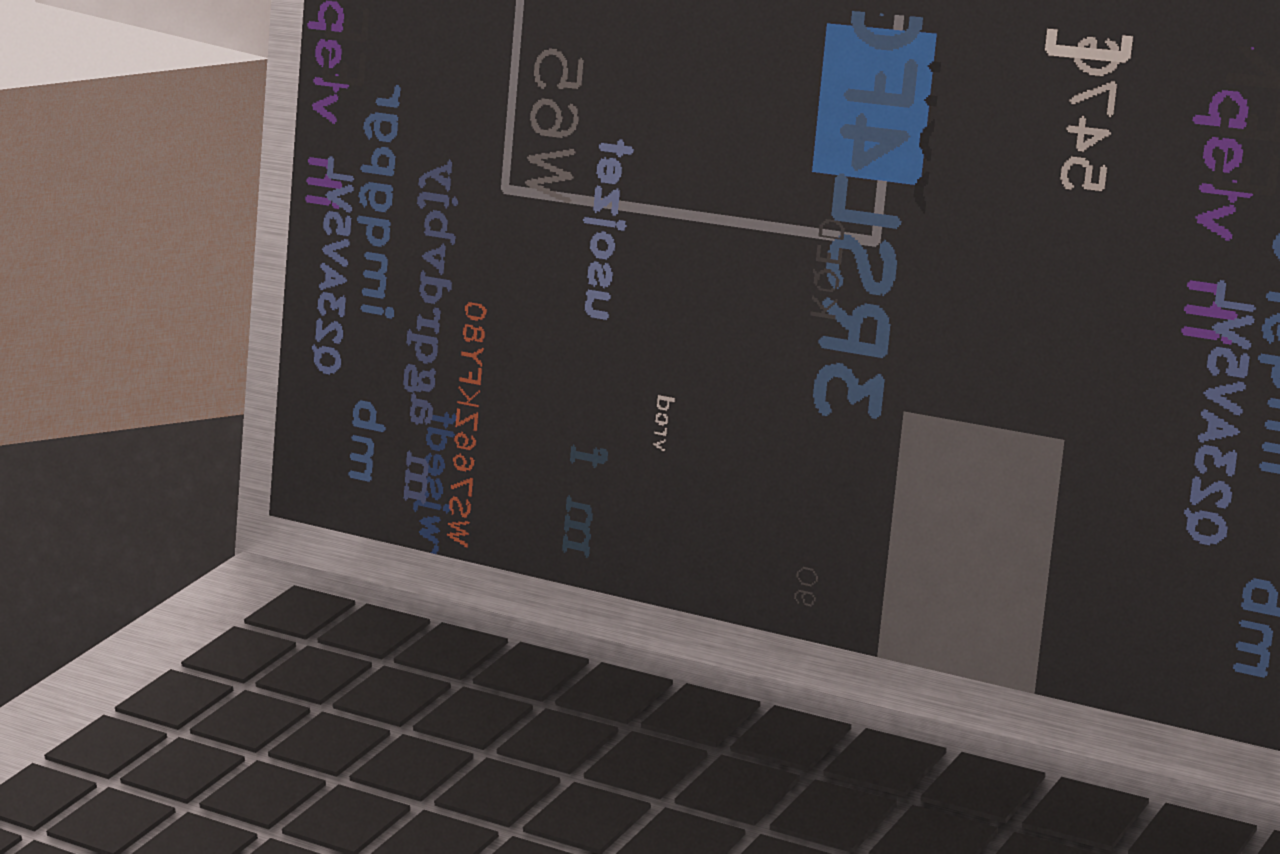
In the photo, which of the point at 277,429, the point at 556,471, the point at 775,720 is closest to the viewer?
the point at 775,720

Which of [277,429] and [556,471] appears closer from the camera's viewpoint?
[556,471]

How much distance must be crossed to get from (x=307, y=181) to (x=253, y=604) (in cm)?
8.8

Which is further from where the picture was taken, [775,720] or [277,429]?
[277,429]

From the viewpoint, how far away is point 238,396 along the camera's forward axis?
9.982ft

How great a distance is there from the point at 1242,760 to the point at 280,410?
21.5 cm

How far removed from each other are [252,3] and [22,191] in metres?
0.686

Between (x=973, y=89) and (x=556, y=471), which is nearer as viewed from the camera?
(x=973, y=89)

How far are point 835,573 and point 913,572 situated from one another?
0.63 inches

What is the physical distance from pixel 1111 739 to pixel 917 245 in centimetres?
9.3

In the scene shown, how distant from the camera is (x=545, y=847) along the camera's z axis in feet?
1.454

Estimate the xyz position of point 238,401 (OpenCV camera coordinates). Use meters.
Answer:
(-0.465, -0.030, 3.029)

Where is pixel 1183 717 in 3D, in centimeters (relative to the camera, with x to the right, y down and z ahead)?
(9.3, 5.0, 44.7)

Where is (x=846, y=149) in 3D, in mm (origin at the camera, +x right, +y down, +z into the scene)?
(37, -50, 472)

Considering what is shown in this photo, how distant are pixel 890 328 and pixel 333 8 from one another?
0.460ft

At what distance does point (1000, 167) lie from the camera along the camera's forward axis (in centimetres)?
45.6

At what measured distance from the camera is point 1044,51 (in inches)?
17.71

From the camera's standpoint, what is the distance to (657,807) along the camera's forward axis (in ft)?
1.489

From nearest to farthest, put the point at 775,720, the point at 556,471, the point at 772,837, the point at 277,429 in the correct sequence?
the point at 772,837 < the point at 775,720 < the point at 556,471 < the point at 277,429

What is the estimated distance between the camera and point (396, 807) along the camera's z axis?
0.458 meters

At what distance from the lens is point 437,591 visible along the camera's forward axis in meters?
0.531

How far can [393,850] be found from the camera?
1.463 feet

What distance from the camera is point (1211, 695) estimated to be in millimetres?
444
